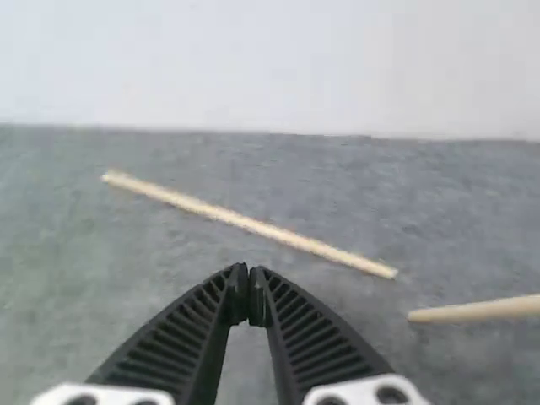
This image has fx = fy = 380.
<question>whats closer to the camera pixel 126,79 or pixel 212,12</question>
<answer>pixel 212,12</answer>
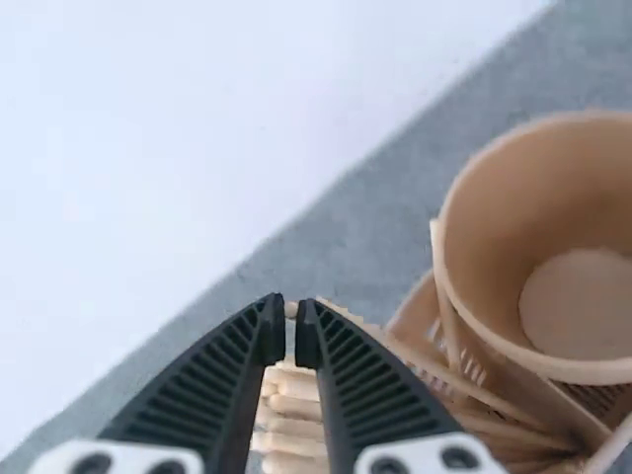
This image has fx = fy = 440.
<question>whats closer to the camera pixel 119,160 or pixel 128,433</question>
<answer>pixel 128,433</answer>
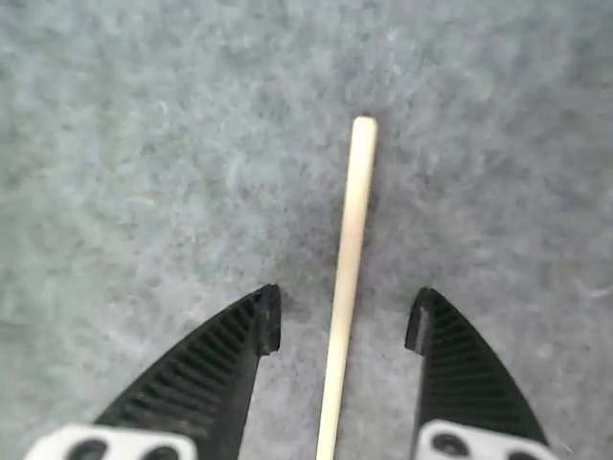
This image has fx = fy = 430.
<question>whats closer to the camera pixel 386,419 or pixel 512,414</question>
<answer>pixel 512,414</answer>
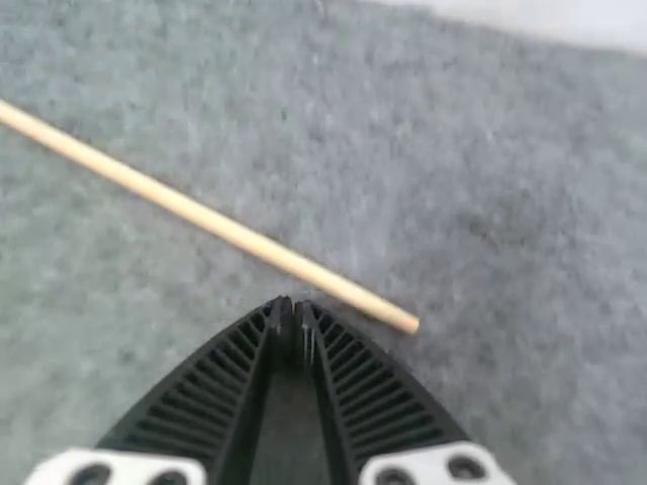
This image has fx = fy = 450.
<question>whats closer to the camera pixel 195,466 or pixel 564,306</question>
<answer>pixel 195,466</answer>
